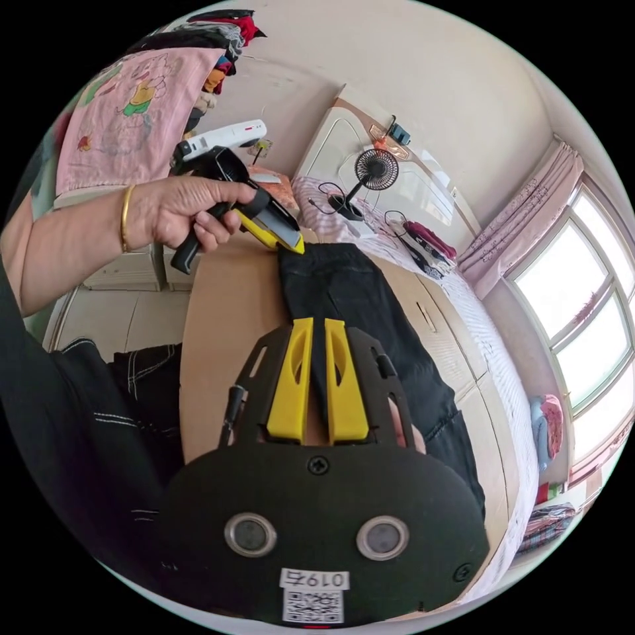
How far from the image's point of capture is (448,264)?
2.152m

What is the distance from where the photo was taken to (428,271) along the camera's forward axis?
2143 millimetres

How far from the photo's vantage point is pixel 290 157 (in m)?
1.866

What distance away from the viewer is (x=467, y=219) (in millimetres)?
3166

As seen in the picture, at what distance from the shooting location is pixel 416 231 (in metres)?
2.185

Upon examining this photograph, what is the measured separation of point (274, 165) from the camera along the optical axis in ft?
6.267

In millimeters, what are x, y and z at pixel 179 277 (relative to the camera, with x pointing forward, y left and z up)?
(1690, 1476, 523)

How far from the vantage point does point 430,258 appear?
2080 millimetres

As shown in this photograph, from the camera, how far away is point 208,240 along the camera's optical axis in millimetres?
395

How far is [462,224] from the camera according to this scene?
10.699ft

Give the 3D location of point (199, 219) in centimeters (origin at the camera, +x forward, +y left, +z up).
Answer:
(35.2, 27.4, 25.1)
